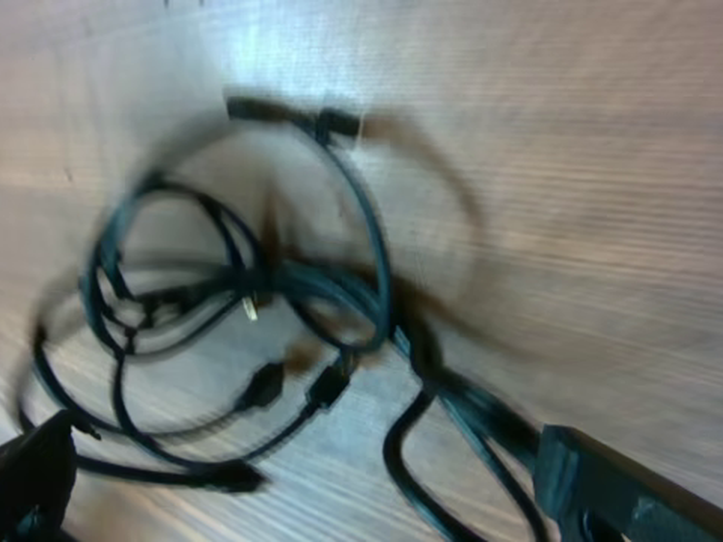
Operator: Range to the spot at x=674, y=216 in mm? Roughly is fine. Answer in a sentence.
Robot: The distance between the camera and the spot at x=674, y=216 comes out to 176 mm.
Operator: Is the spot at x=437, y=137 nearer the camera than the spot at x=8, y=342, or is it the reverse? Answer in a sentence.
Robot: Between the spot at x=437, y=137 and the spot at x=8, y=342, the lens is nearest to the spot at x=437, y=137.
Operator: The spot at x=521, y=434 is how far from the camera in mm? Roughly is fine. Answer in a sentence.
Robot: The camera sees the spot at x=521, y=434 at a depth of 219 mm.
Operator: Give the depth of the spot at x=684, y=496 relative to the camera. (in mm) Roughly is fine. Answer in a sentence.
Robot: The photo places the spot at x=684, y=496 at a depth of 72 mm.
